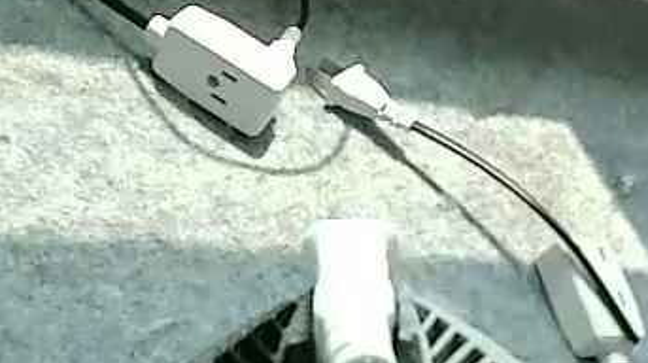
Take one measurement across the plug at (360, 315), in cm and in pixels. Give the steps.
Real size ~ 1.2 cm
Endpoints: (314, 316), (395, 315)
Size in the image = sqrt((395 - 314)**2 + (316 - 315)**2) = 81 px
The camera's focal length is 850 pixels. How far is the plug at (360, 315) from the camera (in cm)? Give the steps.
Distance = focal length * real size / size in the image = 850 * 1.2 / 81 = 12.6 cm
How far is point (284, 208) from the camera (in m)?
0.32
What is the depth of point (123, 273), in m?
0.28
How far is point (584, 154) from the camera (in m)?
0.45
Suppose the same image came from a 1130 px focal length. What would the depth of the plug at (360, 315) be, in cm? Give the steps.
Distance = focal length * real size / size in the image = 1130 * 1.2 / 81 = 16.7 cm
